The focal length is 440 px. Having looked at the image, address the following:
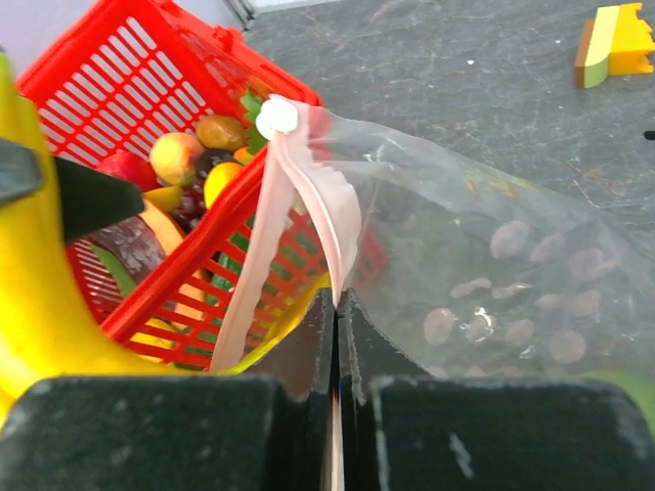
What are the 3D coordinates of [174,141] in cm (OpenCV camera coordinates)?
(-20.6, -14.0, 60.5)

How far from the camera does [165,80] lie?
2.035 feet

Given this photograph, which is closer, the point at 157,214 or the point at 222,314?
the point at 222,314

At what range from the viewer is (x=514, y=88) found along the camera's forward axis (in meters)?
0.493

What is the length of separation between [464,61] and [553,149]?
0.180 meters

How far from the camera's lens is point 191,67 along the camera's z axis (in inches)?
23.45

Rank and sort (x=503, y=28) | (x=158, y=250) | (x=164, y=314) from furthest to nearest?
1. (x=503, y=28)
2. (x=158, y=250)
3. (x=164, y=314)

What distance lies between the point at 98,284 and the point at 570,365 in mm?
499

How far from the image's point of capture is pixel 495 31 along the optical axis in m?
0.543

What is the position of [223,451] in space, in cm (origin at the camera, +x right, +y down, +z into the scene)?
(-0.7, 1.4, 3.1)

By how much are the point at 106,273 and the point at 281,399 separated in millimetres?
587

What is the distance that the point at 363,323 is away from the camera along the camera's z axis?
0.109 metres

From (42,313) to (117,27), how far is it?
0.534 metres

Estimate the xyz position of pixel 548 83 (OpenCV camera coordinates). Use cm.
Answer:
(24.2, -17.8, 47.6)

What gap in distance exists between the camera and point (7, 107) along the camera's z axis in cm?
14.8

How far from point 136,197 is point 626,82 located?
1.553ft

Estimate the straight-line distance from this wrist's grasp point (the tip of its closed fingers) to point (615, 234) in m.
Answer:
0.335

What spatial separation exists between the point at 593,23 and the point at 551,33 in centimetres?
6.2

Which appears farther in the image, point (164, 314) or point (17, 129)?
point (164, 314)

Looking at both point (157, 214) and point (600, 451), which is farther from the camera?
point (157, 214)

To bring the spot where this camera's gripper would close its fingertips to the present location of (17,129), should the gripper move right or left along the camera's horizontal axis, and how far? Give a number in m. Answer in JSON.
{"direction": "left", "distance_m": 0.106}

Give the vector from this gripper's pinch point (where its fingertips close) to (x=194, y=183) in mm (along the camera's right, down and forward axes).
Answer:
(-157, -89, 370)

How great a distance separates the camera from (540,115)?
1.518 ft

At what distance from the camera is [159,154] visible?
23.90 inches

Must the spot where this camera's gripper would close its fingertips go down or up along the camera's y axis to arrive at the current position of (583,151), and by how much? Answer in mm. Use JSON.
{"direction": "up", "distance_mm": 109}

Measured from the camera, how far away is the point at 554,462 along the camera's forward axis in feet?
0.097

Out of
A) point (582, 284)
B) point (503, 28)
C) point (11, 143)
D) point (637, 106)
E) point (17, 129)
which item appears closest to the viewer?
point (11, 143)
